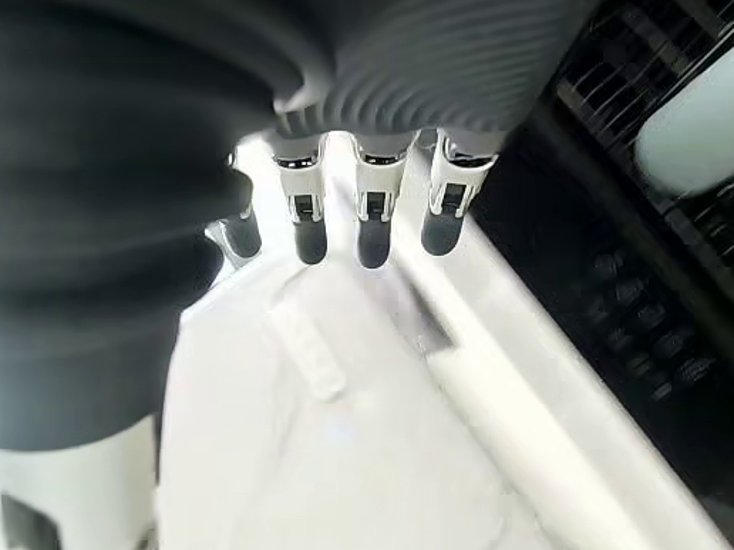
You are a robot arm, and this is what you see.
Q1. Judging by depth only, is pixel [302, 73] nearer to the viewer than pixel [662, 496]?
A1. yep

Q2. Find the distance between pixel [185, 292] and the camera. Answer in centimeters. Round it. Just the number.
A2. 6

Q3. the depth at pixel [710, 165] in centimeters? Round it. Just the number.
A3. 39

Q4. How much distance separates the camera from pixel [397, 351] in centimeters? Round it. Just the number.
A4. 79

